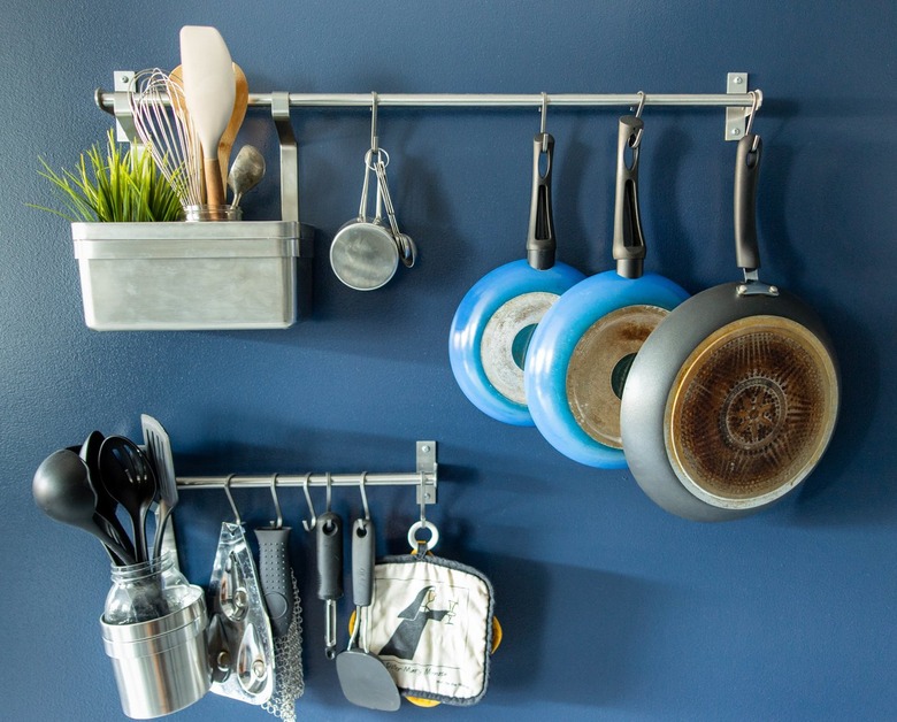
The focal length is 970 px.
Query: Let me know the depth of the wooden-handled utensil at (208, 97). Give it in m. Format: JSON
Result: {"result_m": 1.094}
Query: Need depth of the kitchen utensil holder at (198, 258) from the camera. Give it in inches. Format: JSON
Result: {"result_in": 44.3}
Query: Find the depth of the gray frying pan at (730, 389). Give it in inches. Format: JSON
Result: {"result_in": 45.7}
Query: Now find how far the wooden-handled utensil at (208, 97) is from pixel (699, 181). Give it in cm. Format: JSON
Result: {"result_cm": 62.3}
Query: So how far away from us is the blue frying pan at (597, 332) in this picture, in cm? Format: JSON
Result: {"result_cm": 118.2}
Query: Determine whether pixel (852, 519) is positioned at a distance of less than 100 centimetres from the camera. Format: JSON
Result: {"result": false}
